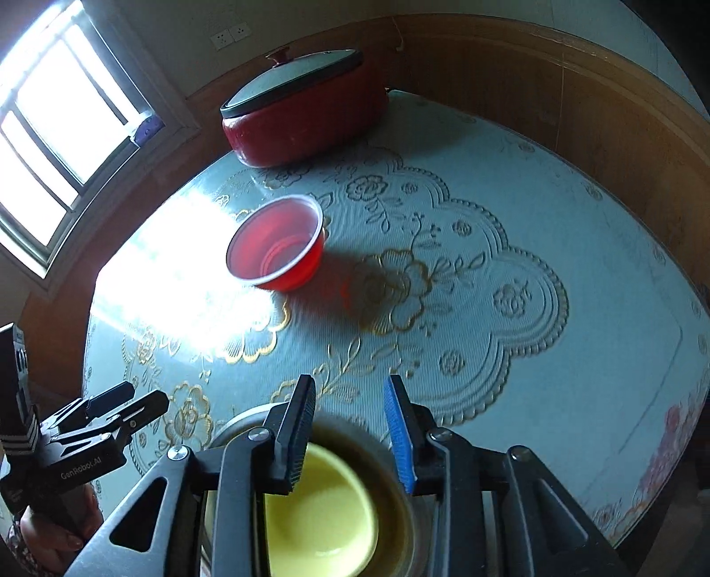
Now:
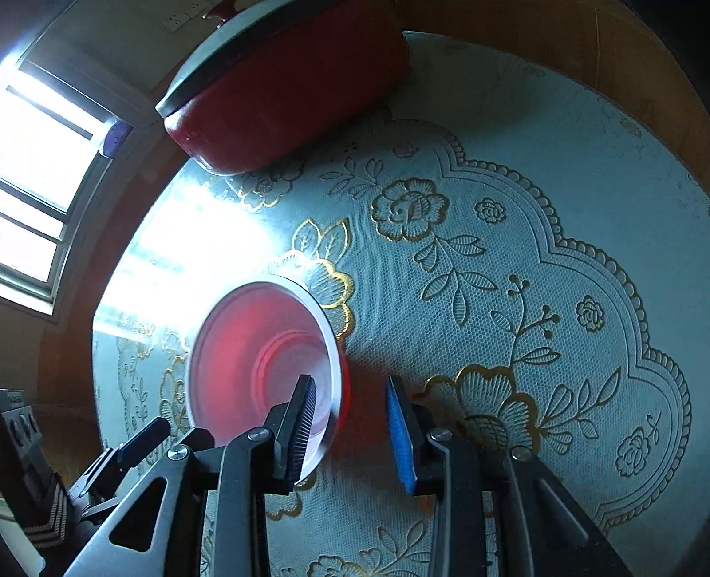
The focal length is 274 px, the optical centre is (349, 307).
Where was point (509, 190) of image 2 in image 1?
[422, 179]
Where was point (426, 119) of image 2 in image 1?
[387, 147]
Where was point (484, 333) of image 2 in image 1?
[397, 235]
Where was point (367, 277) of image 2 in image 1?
[338, 216]
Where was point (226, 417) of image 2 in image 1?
[242, 275]
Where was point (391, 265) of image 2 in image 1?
[352, 210]
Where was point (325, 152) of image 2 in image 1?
[324, 161]
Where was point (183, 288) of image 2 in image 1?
[210, 233]
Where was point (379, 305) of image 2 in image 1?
[343, 227]
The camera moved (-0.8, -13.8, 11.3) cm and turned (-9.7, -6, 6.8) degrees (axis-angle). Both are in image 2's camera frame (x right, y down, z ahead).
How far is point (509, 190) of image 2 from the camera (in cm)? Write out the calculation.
In image 1: (422, 179)
Lens distortion: too large to triangulate
Depth by eye ≈ 14.6 cm
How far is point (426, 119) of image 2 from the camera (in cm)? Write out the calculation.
In image 1: (387, 147)
Lens distortion: too large to triangulate
Depth by eye ≈ 19.1 cm
